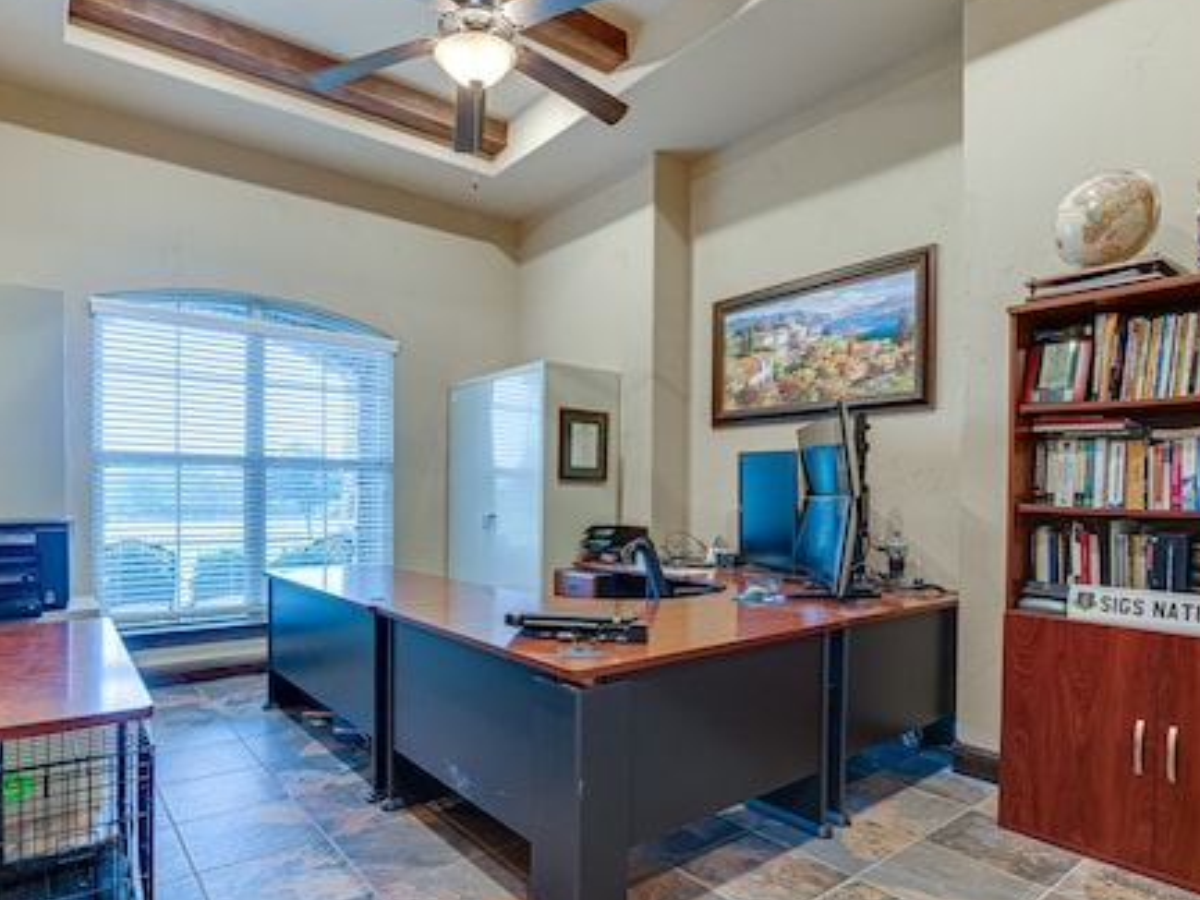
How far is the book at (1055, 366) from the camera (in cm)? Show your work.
Endpoints: (1055, 340), (1055, 403)
Real size: about 21.4 cm
Apparent size = 403 - 340 = 63 px
Focal length: about 750 px
Distance from the camera = focal length * real size / apparent size = 750 * 21.4 / 63 = 254.8 cm
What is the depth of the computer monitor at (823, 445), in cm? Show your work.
Endpoints: (841, 404), (851, 496)
Real size: about 38.5 cm
Apparent size = sqrt((851 - 841)^2 + (496 - 404)^2) = 93 px
Distance from the camera = focal length * real size / apparent size = 750 * 38.5 / 93 = 310.5 cm
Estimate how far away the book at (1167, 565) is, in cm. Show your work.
Endpoints: (1167, 531), (1167, 591)
Real size: about 18.7 cm
Apparent size = 591 - 531 = 60 px
Distance from the camera = focal length * real size / apparent size = 750 * 18.7 / 60 = 233.8 cm
